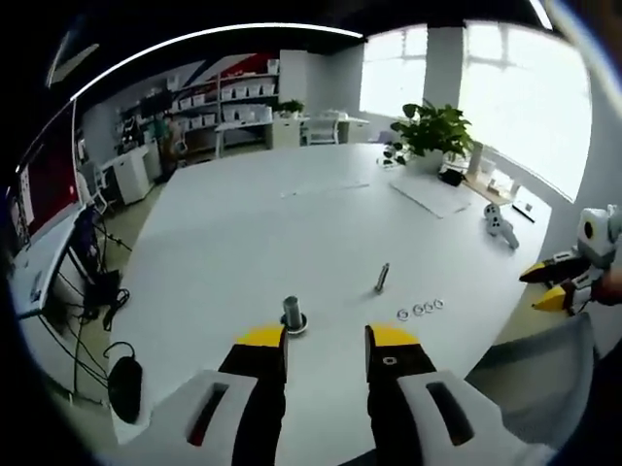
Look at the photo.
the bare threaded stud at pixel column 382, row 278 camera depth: 304 millimeters
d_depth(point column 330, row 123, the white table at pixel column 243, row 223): 2302 millimeters
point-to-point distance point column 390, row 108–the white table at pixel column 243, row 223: 3586 millimeters
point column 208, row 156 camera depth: 3724 millimeters
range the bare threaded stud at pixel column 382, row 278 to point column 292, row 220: 264 millimeters
